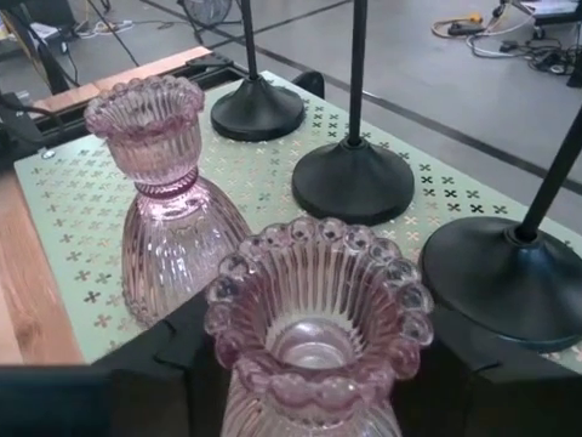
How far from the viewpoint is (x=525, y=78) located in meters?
2.353

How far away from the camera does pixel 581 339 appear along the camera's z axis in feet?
0.508

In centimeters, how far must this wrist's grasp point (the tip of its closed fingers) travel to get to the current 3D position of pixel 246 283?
3.2

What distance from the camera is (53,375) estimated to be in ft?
0.111

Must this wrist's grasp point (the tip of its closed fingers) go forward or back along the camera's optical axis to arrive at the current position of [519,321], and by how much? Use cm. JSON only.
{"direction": "forward", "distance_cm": 4.2}

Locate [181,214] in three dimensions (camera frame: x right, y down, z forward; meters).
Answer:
(-0.042, -0.002, 0.147)

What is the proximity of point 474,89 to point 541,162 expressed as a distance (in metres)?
0.702

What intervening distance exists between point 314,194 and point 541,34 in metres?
3.101

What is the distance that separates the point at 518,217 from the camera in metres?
0.199

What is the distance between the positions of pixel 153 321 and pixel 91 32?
146.46 inches

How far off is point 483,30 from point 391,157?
3205 millimetres

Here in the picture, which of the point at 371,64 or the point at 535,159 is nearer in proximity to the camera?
the point at 535,159

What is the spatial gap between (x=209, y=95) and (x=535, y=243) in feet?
0.818

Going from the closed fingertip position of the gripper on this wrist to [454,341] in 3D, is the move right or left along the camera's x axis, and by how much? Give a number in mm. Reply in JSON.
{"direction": "right", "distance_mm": 24}

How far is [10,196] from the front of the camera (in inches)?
17.87

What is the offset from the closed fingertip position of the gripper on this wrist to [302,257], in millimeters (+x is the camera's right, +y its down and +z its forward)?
(-2, -11, -23)

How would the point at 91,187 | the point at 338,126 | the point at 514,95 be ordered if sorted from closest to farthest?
the point at 91,187 → the point at 338,126 → the point at 514,95

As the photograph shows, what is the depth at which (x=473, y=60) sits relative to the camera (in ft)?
8.416

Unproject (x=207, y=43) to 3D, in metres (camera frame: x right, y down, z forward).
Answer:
(-0.629, -1.319, 2.938)

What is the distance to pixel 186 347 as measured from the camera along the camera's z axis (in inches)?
2.49

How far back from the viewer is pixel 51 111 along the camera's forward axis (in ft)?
1.825

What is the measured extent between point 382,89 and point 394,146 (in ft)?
7.414

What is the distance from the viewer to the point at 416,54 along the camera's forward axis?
8.777 feet

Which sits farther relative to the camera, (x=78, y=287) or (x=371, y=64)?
(x=371, y=64)

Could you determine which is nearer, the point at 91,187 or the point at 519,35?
the point at 91,187

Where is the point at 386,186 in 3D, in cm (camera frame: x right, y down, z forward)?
(4.9, -1.6, 20.7)

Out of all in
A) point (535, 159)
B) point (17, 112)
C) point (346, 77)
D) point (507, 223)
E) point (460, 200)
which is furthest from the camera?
point (346, 77)
